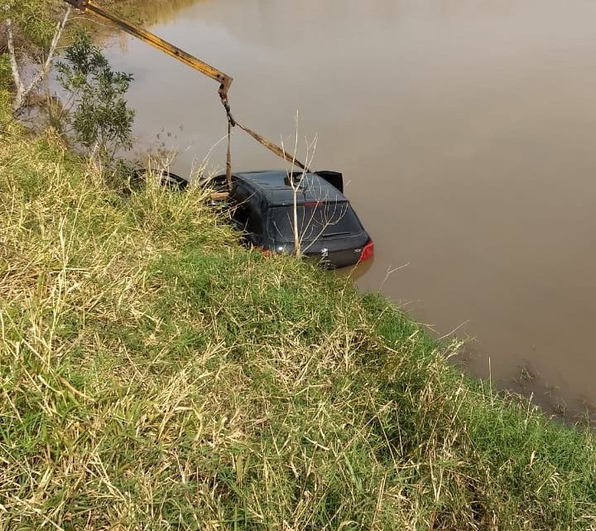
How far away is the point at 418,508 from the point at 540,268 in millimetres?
6336

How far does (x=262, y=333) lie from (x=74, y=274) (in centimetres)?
161

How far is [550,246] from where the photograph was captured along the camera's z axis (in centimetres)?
836

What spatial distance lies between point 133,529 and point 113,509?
0.14 m

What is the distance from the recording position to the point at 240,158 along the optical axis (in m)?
11.8

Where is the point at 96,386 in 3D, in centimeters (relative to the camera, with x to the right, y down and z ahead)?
(-118, 71, 267)

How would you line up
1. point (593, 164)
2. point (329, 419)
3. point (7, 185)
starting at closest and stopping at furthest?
point (329, 419) < point (7, 185) < point (593, 164)

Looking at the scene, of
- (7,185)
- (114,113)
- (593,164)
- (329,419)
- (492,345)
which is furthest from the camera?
(593,164)

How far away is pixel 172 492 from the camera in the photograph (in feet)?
7.95

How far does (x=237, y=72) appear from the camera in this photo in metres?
18.5

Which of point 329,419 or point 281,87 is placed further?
point 281,87

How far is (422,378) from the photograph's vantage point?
372 cm

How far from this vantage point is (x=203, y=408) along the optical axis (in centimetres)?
293

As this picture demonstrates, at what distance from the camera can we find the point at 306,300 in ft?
14.8

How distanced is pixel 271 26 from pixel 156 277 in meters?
26.3

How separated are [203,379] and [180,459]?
2.39ft

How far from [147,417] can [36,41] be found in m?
10.3

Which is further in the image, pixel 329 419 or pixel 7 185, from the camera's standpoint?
pixel 7 185

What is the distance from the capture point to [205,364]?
11.3 ft

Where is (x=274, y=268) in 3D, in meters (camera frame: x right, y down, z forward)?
(-0.26, 0.04, 5.01)

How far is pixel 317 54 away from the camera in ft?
67.6

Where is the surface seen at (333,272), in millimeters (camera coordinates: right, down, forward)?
(442, 83, 5734)

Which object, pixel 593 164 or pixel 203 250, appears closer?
pixel 203 250
